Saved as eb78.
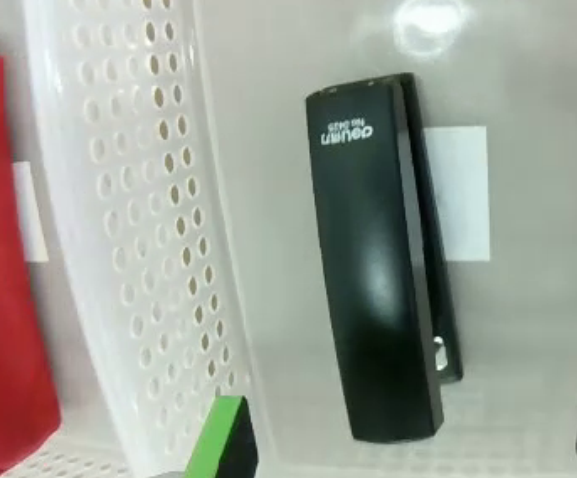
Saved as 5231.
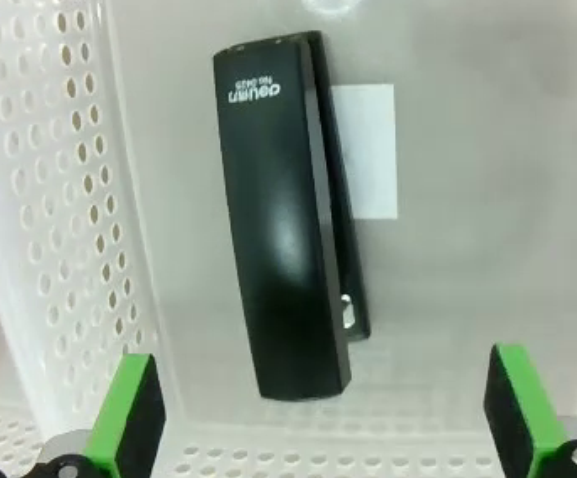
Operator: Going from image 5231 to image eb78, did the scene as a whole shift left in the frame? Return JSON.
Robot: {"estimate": "no"}
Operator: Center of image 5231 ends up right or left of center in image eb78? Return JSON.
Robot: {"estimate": "right"}
